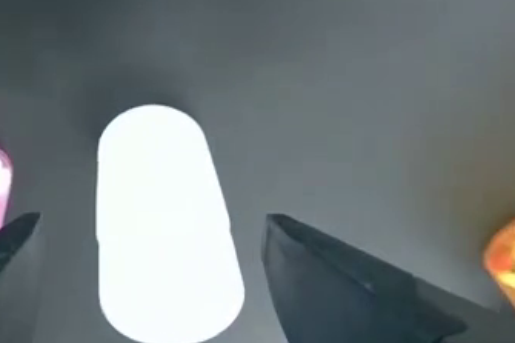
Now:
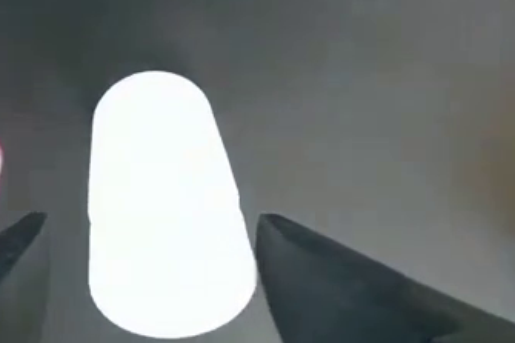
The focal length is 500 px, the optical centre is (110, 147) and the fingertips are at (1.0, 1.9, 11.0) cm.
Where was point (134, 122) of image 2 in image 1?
[137, 152]
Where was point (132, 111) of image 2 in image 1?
[136, 142]
